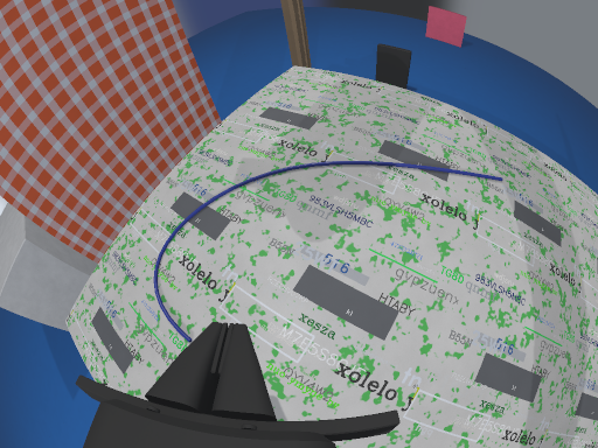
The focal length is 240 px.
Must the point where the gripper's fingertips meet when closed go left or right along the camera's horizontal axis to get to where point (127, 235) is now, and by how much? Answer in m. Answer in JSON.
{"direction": "left", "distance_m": 0.157}

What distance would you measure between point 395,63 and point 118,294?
178.7 centimetres

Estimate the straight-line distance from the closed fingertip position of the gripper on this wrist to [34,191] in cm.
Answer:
52.9

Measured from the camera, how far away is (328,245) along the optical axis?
0.187m

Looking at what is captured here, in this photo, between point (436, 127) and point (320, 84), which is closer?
point (436, 127)

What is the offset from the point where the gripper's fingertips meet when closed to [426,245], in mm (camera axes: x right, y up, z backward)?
(135, 35, -68)

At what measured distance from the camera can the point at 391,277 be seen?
167 millimetres

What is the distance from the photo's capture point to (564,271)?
5.21 inches

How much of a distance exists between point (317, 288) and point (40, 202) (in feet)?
1.830

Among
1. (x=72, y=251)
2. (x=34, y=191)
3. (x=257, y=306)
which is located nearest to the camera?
(x=257, y=306)

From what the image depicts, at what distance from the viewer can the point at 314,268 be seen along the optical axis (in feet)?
0.588

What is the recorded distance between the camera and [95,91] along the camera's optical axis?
1.008 ft

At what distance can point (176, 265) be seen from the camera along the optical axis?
0.196 meters

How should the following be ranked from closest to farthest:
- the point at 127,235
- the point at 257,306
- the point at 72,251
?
the point at 257,306 < the point at 127,235 < the point at 72,251

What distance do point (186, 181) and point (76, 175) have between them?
1.190ft

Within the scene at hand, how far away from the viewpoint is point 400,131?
24.2 centimetres

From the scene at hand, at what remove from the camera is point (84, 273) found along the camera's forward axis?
0.658 m

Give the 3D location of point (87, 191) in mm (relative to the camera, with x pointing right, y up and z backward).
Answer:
(-468, 71, -386)

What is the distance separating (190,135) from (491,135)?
66.4cm

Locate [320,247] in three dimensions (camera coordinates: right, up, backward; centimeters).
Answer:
(1.7, -1.9, -18.7)

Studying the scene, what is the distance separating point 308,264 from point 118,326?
0.630 ft

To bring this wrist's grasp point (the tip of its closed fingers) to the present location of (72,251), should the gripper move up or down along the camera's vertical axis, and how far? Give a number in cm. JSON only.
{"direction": "down", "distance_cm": 6.5}

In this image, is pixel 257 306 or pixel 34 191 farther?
pixel 34 191

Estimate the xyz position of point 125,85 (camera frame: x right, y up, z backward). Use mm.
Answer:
(-368, 294, -361)

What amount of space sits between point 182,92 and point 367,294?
0.609 m

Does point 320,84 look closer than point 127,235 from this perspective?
No

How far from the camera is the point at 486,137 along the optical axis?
226 millimetres
